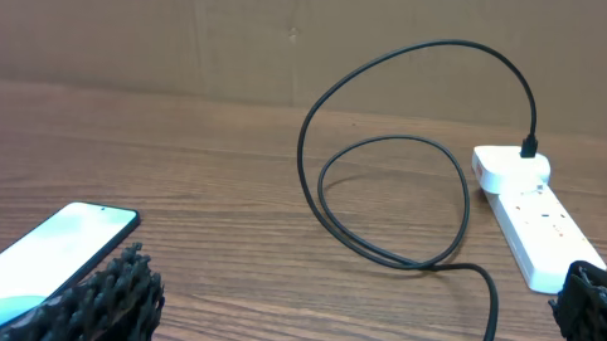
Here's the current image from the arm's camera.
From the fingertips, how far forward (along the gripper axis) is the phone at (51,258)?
Around 17.8 centimetres.
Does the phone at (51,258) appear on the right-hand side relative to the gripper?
No.
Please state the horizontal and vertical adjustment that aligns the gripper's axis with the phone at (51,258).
Left 25.2 centimetres, then down 15.6 centimetres.
